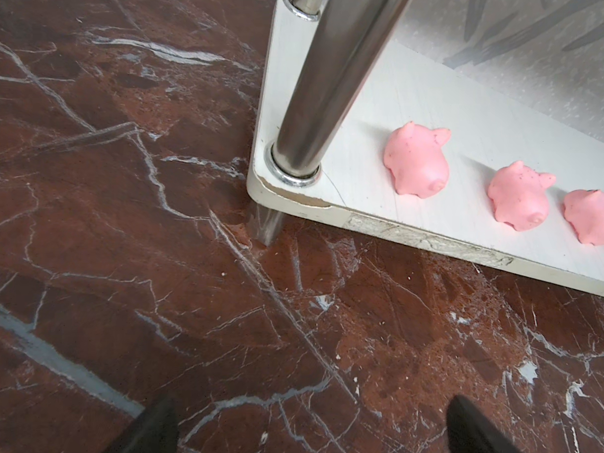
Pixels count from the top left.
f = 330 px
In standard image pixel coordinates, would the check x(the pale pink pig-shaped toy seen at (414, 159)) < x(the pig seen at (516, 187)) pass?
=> yes
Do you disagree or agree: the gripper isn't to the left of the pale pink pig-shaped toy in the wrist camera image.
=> disagree
